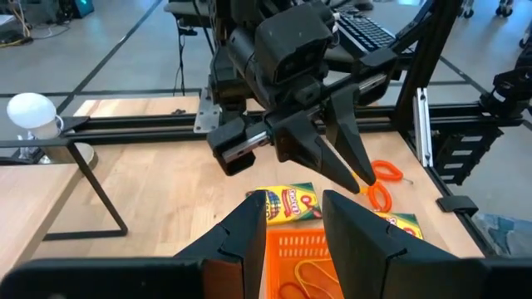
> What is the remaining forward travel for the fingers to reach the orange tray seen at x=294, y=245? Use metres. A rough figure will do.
0.20
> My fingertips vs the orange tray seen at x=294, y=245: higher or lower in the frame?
higher
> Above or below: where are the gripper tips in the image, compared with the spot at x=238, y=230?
above
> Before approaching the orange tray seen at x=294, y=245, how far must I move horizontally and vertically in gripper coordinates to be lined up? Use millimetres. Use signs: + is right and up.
25, -185
